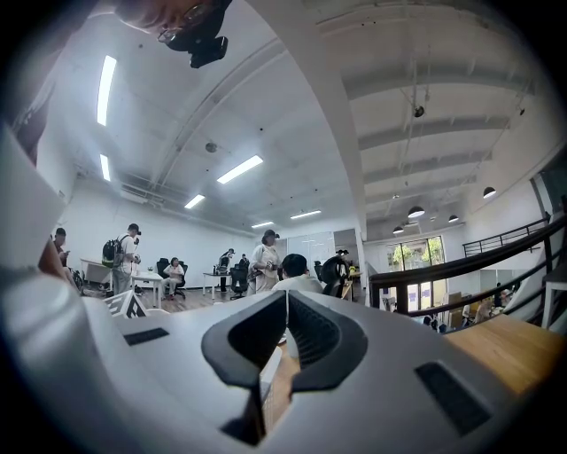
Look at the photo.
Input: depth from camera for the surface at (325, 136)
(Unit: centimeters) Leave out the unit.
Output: 261.0
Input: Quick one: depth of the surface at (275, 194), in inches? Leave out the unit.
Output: 196.4
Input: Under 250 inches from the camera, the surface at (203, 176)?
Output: yes
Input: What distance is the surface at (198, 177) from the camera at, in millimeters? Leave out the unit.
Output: 3619
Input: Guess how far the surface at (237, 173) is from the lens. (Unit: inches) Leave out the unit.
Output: 96.3
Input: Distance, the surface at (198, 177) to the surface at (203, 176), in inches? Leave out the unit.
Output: 6.9
